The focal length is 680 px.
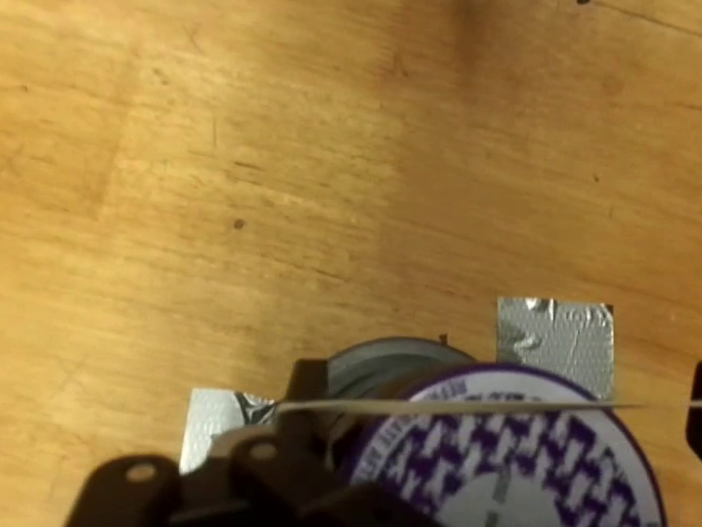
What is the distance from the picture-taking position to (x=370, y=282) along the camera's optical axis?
0.268 m

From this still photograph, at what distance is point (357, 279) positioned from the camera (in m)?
0.268

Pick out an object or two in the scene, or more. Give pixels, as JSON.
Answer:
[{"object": "thin pale rubber band", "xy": [474, 407]}]

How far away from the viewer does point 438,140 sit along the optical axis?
0.915 feet

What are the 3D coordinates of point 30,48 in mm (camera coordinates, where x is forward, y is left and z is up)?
(277, 125, 84)

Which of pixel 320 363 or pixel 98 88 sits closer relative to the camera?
pixel 320 363

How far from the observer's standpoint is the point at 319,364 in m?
0.152

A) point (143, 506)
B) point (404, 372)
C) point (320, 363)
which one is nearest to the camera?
point (143, 506)

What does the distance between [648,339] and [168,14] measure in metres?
0.233

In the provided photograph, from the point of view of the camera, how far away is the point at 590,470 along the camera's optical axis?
0.537 ft

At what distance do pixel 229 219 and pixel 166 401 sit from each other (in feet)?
0.239

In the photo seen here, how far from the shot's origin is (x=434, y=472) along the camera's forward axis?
0.525ft

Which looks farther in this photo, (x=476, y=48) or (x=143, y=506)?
(x=476, y=48)

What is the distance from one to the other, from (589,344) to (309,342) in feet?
0.363

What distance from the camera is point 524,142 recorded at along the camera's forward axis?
0.920 feet

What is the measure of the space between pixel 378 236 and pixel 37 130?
0.451 ft

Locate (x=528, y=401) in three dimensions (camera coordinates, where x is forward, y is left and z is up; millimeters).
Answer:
(167, -44, -34)

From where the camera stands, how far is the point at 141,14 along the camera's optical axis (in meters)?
0.282
